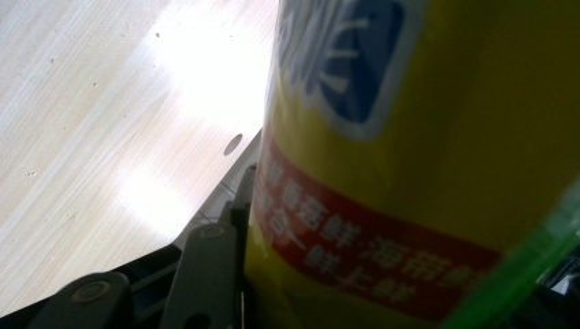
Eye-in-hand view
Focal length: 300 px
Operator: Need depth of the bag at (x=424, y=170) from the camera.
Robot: 2 inches
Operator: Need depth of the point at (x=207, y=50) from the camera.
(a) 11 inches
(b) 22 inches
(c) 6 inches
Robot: a
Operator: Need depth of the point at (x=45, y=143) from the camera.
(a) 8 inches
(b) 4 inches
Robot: a
